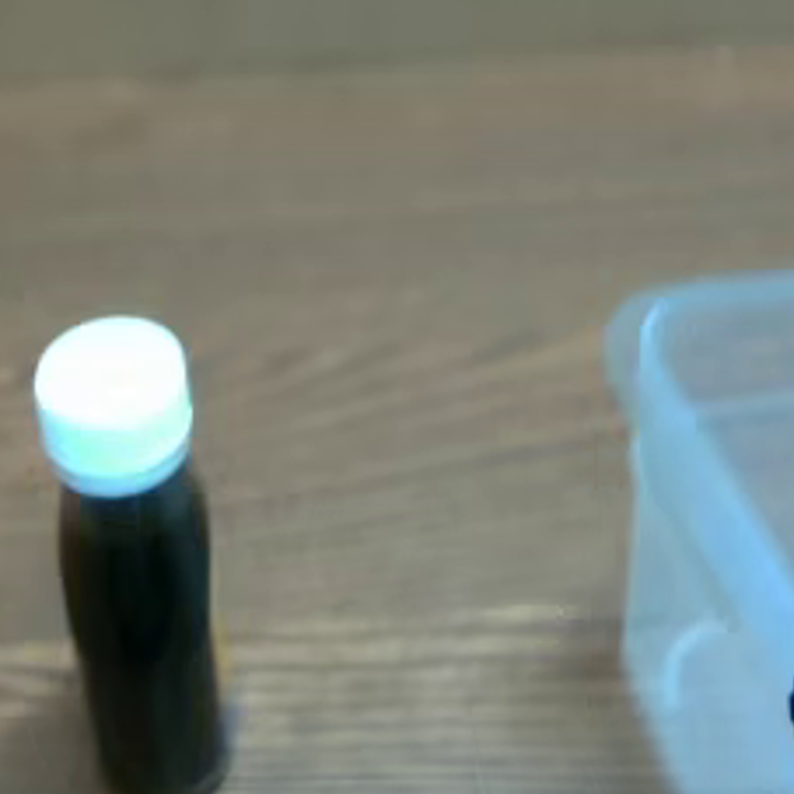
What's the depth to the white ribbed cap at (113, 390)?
Its depth is about 21.5 cm.

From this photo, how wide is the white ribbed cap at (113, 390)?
2.9 cm or so.

